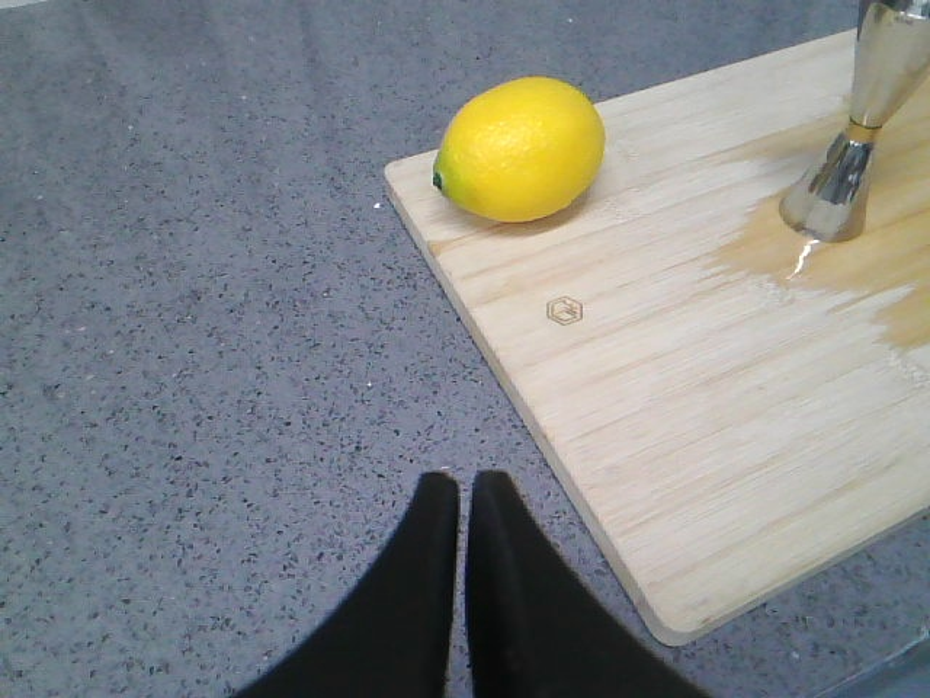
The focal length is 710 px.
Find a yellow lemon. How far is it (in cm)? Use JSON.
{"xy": [522, 150], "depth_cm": 31.8}
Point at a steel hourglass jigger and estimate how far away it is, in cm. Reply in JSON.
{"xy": [858, 131], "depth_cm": 32.8}
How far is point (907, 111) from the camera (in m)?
0.427
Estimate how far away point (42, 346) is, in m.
0.336
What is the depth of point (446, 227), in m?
0.359
